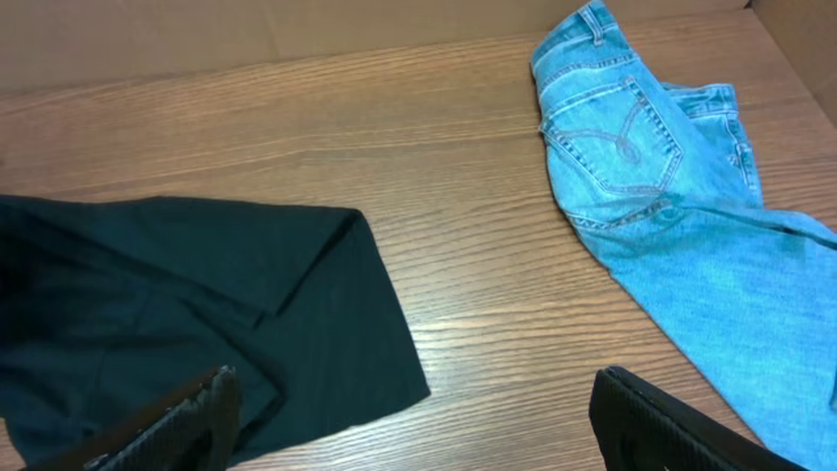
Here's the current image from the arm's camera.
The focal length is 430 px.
- Would the hand remain short of the jeans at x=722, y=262 following a 50 centimeters forward move along its axis?
- No.
- Is the black fabric at x=161, y=288 within a radius of 60 centimeters around the gripper fingertips?
- Yes.
- Does aligning the hand with the jeans involve moving right?
- Yes.
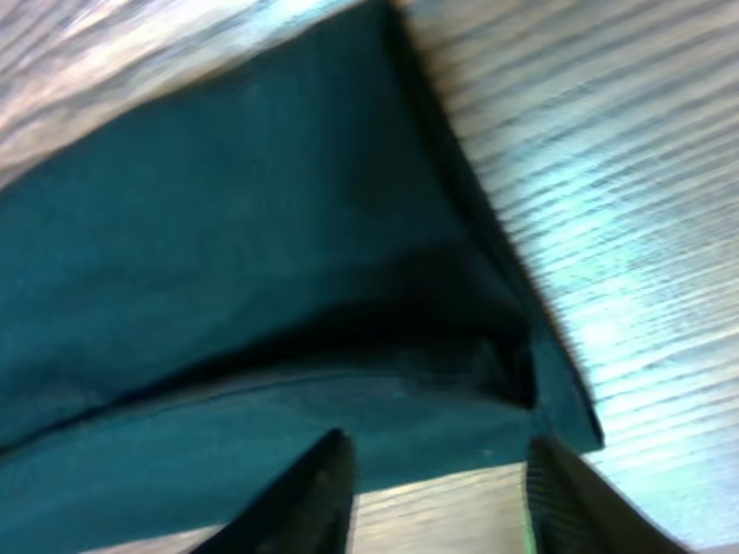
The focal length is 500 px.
- Would the hand remain short of the black fabric at x=239, y=285 following a 10 centimeters forward move along its axis?
- No.
- Does aligning the hand with the black fabric at x=239, y=285 involve moving right?
- No.
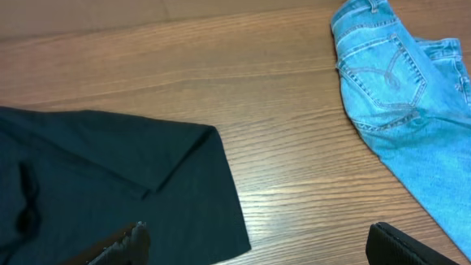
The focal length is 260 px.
- Would the hand remain short of the jeans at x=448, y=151 following a 14 centimeters forward move along its axis?
- Yes.
- Does aligning the hand with the black fabric at x=127, y=169 involve moving right?
- No.
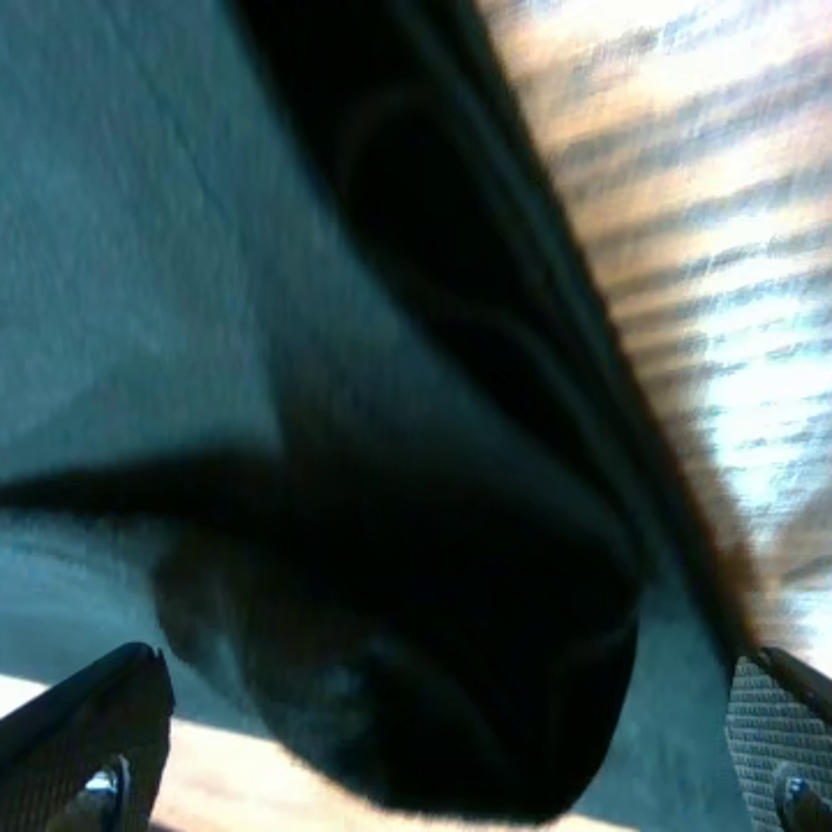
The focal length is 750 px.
- Would the hand remain short of the black fabric at x=135, y=407 following a 8 centimeters forward move along its axis?
- No.
- Does aligning the hand with the black fabric at x=135, y=407 involve moving right?
- No.
